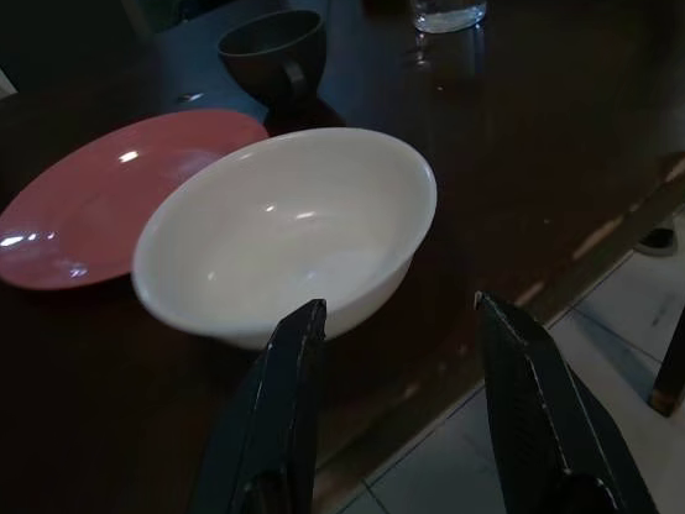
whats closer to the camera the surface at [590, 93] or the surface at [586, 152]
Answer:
Looks like the surface at [586, 152].
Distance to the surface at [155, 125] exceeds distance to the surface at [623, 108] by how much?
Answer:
By about 5.5 inches.
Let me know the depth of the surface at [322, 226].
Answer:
Its depth is about 11.6 inches.
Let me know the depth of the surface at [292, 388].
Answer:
Maybe 3.1 inches.
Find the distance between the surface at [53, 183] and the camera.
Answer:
Somewhere near 16.7 inches.
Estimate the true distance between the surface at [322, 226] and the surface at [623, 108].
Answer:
That's roughly 8.4 inches.
